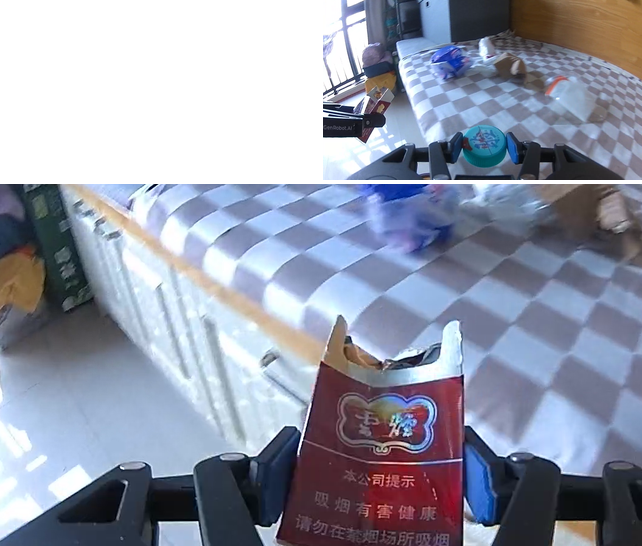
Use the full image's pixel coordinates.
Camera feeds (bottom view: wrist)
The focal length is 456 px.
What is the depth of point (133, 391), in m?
0.948
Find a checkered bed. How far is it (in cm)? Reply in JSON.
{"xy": [561, 326], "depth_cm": 28.1}
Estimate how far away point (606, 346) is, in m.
0.265
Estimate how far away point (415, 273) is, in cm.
32.4
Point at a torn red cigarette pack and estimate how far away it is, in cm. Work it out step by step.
Pixel: (379, 453)
Opposite edges: (301, 438), (462, 444)
Apparent span = √((462 - 301)² + (444 - 438)²) = 161 px
Actual span ≈ 4.6 cm
Depth = focal length · actual span / apparent span = 456 · 4.6 / 161 = 13.0 cm
